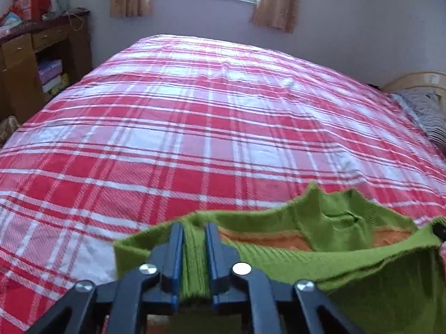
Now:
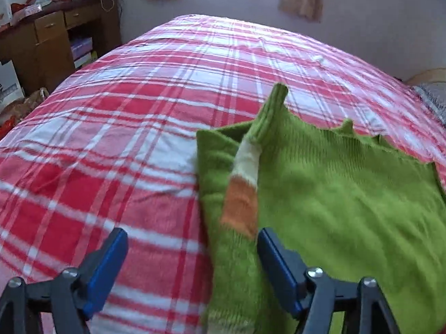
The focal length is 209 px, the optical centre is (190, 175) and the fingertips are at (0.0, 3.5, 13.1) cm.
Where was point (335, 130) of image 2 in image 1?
[298, 200]
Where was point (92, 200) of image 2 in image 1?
[28, 313]
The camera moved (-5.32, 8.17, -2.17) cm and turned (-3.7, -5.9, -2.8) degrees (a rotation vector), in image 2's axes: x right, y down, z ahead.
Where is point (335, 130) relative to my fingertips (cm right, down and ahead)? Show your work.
In image 1: (298, 200)
Lens distortion: too large to triangulate
Estimated depth ≈ 21.5 cm
Right of the camera ≈ 18.6 cm
Down from the camera ≈ -5.9 cm
Offset = (right, down, depth) − fingertips = (18.6, -5.9, 21.5) − (0.0, 3.5, 13.1) = (18.6, -9.4, 8.4) cm
Between the fingers? no
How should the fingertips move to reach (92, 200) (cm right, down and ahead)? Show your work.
In image 1: (28, 313)
Lens distortion: too large to triangulate
Estimated depth ≈ 14.7 cm
Right of the camera ≈ -7.5 cm
Down from the camera ≈ 1.9 cm
Offset = (right, down, depth) − fingertips = (-7.5, 1.9, 14.7) − (0.0, 3.5, 13.1) = (-7.5, -1.6, 1.6) cm
Between the fingers? no
